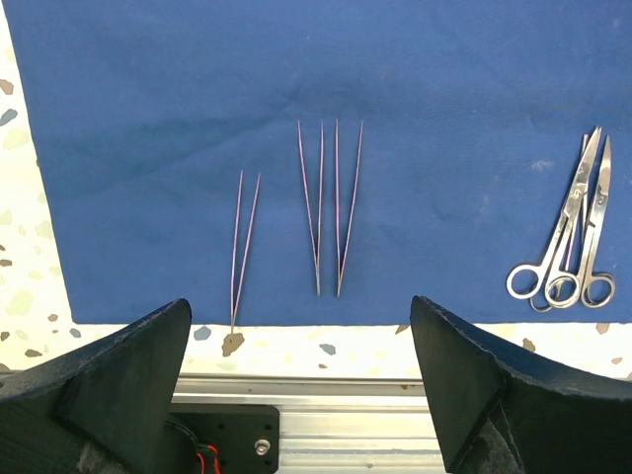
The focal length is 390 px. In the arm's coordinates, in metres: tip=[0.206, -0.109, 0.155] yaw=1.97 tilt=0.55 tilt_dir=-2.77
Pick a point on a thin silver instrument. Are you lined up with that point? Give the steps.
Thin silver instrument: pixel (233, 300)
Going straight down, the gripper lands at: (305, 217)
Offset right in the picture: about -0.057 m
Offset up in the picture: about -0.067 m
Picture right, in the arm's axes = (cos(yaw), sin(yaw)) = (cos(1.97), sin(1.97)) = (-0.389, 0.921)
Picture up, in the arm's axes = (-sin(yaw), cos(yaw)) = (-0.921, -0.389)
Move = offset right * picture right + offset up * picture up = -0.057 * (-0.389, 0.921) + (-0.067) * (-0.921, -0.389) = (0.084, -0.026) m
Target = tip + move = (0.206, -0.109) + (0.084, -0.026) = (0.290, -0.135) m
Distance to move = sqrt(0.084^2 + (-0.026)^2) = 0.088 m
Lined up (within 0.02 m)? 0.088 >= 0.02, so no
